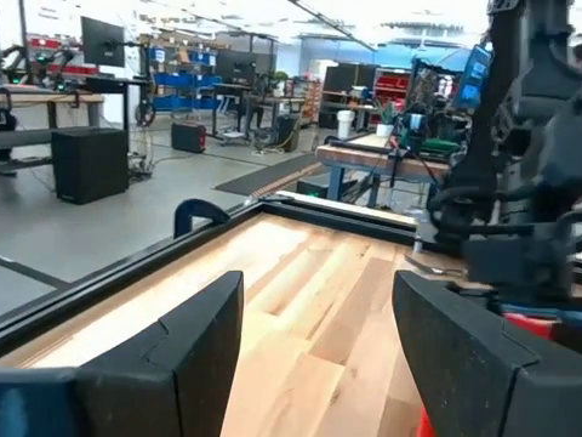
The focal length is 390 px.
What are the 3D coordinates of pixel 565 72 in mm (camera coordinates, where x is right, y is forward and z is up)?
(264, 377, 140)

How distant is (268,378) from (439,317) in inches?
12.15

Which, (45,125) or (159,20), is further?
(159,20)

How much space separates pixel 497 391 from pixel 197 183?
13.991 ft

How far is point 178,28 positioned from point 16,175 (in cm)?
279.8

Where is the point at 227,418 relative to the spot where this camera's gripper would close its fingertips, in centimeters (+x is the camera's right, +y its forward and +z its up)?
(-6.0, 20.0, -13.9)

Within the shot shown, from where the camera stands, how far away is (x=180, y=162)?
5.065 metres

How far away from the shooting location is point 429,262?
0.642 meters

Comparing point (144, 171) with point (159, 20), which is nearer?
point (144, 171)

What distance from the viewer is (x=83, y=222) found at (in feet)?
9.673

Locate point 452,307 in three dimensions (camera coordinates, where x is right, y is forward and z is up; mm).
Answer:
(34, 81, -18)

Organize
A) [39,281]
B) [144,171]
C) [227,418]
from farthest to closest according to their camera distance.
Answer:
1. [144,171]
2. [39,281]
3. [227,418]

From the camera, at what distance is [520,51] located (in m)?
0.404

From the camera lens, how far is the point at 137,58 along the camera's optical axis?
15.142ft

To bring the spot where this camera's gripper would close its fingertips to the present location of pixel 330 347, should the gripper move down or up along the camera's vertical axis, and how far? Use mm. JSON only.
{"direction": "down", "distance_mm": 114}

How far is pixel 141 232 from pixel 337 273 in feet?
8.541

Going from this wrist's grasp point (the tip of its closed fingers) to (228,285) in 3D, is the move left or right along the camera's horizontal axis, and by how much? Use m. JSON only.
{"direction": "left", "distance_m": 0.024}

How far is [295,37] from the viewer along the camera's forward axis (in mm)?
5323

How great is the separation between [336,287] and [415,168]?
1264 mm

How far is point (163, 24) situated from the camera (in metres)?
5.113

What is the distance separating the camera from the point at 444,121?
5.855 feet

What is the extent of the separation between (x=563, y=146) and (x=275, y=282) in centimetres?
36.1

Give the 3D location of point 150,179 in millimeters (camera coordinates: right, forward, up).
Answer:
(-1512, 4224, 425)

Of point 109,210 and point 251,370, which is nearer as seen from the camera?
point 251,370

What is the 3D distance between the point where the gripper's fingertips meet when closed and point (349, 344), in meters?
0.332

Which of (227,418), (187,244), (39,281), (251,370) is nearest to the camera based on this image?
(227,418)

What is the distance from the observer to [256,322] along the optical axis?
1.437 feet
